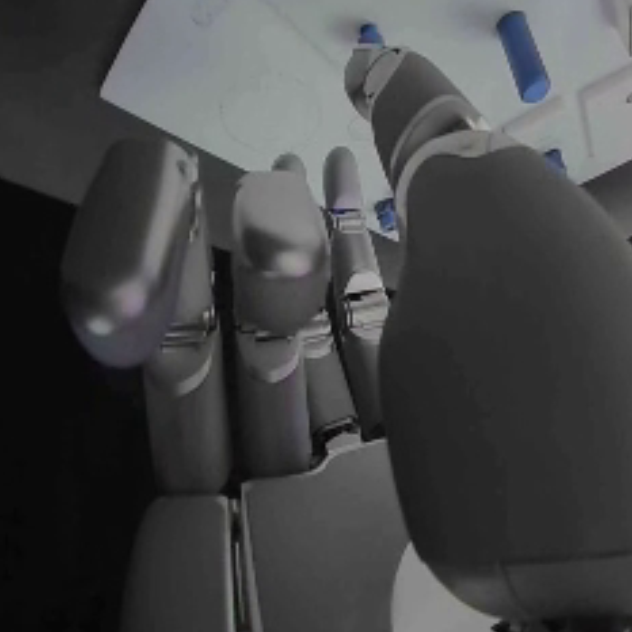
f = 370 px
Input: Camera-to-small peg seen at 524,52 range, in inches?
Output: 4.8 inches
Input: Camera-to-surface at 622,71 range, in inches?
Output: 6.4 inches
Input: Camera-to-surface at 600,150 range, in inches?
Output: 9.8 inches
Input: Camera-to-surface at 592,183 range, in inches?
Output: 12.3 inches
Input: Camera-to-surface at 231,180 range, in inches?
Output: 10.5 inches
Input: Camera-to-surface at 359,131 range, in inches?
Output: 8.8 inches
